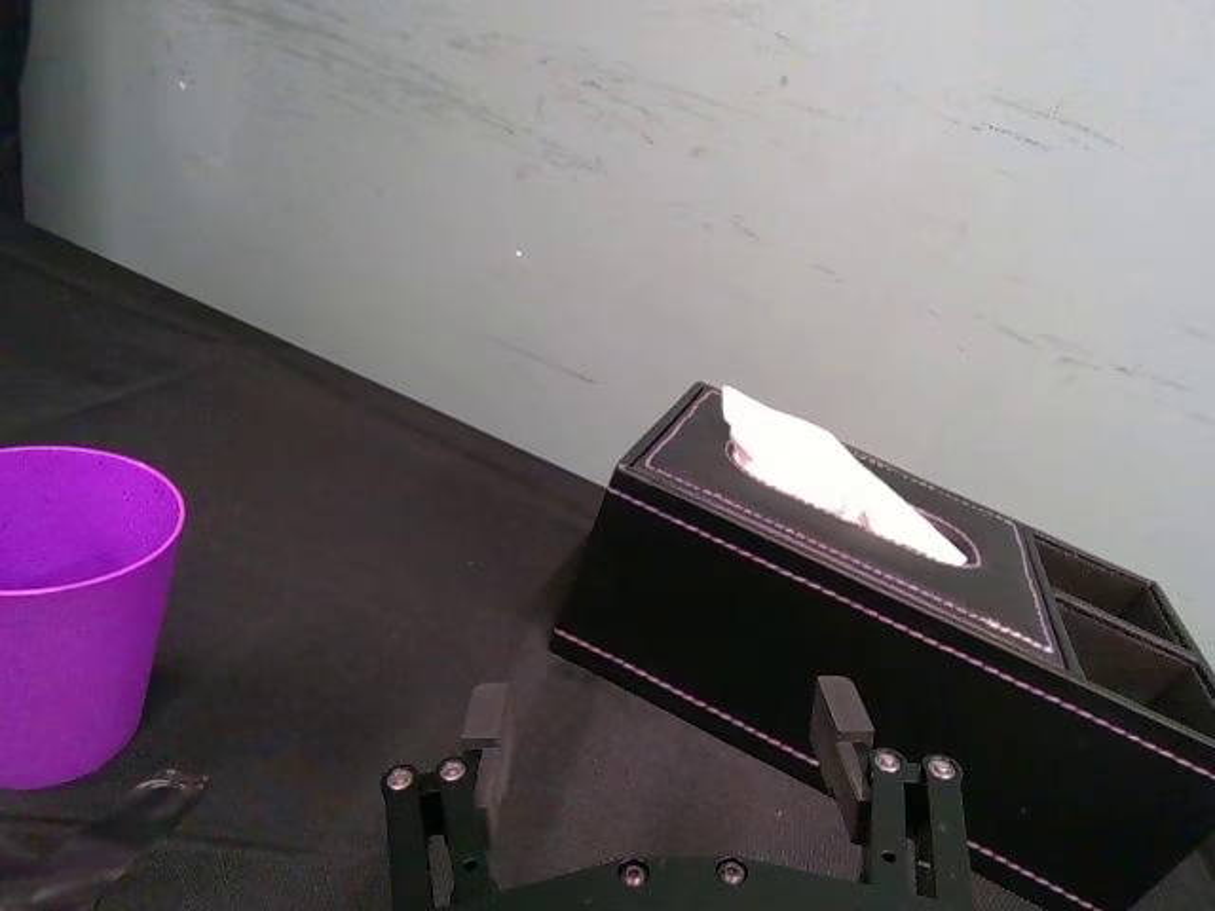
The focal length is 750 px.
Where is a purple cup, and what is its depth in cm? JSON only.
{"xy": [90, 520], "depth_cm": 22.6}
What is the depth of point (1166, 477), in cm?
57.5
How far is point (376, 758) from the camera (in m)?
0.25
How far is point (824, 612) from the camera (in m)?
0.27
